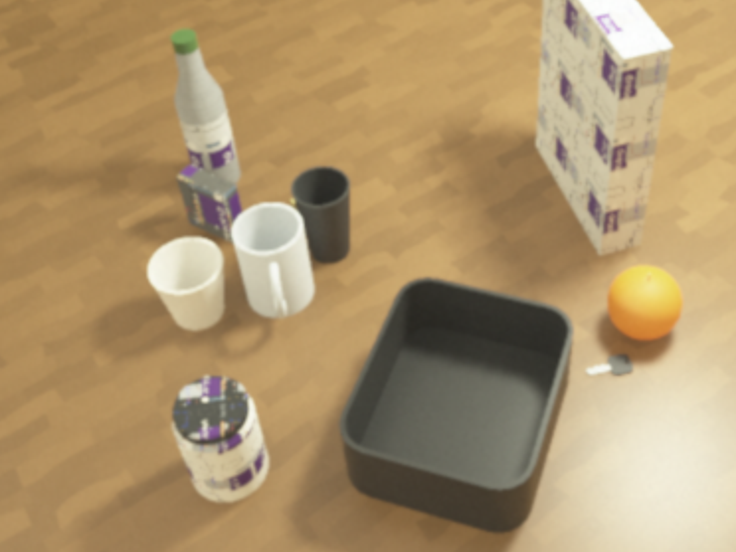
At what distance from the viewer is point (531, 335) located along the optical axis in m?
1.15

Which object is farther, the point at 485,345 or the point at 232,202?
the point at 232,202

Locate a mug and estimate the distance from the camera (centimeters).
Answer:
[277,268], 116.7 centimeters

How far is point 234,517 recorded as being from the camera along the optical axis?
3.498 ft

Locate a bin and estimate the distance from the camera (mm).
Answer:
[460,404], 1127 mm

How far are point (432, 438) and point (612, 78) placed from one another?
0.43 meters

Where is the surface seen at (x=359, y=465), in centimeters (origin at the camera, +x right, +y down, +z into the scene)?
(-0.8, 18.5, 102.8)

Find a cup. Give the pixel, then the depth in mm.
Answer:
[186,274], 1243 mm

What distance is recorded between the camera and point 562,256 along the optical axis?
4.128 ft

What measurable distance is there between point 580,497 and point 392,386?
0.775 feet

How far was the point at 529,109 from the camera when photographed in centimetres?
144.4

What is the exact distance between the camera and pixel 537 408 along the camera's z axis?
3.658 ft

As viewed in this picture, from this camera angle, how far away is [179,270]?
1.24m

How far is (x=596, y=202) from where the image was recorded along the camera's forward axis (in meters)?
1.22

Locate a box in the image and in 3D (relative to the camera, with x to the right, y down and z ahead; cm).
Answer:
(210,200), at (-19.3, -9.3, 127.5)

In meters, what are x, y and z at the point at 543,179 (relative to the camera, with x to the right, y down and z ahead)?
(0.232, -0.128, 1.350)

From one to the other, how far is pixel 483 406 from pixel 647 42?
424mm

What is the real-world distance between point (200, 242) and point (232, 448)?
0.972 ft

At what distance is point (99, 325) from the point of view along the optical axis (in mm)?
1246

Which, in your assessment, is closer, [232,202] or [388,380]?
[388,380]
